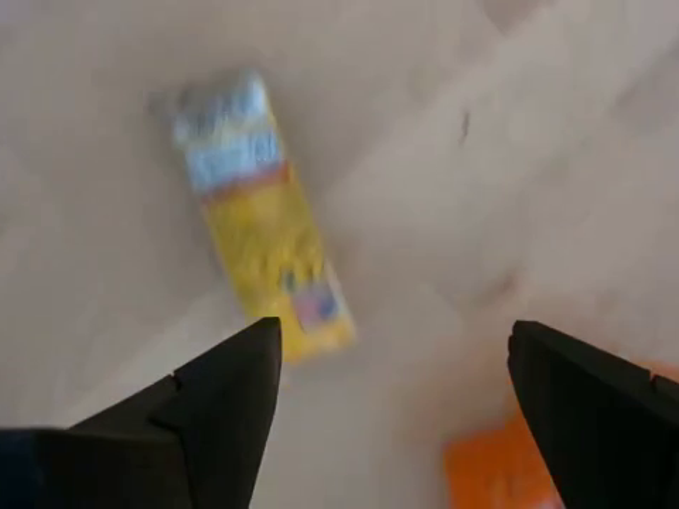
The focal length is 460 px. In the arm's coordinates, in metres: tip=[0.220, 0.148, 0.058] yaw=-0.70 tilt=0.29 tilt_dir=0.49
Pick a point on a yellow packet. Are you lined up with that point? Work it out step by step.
Yellow packet: at (256, 212)
Spot straight below the gripper: (359, 293)
Gap right in the picture ≈ -0.034 m
Gap up in the picture ≈ 0.030 m
Picture right, in the arm's axes = (cos(yaw), sin(yaw)) = (cos(-0.70), sin(-0.70)) = (0.765, -0.644)
Picture up, in the arm's axes = (-sin(yaw), cos(yaw)) = (0.644, 0.765)
Move = gap right * picture right + gap up * picture up = -0.034 * (0.765, -0.644) + 0.030 * (0.644, 0.765) = (-0.007, 0.045) m
Target = tip + move = (0.220, 0.148) + (-0.007, 0.045) = (0.213, 0.193) m
Length of the move = sqrt((-0.007)^2 + 0.045^2) = 0.046 m
Lined up (within 0.02 m)? 0.046 >= 0.02, so no
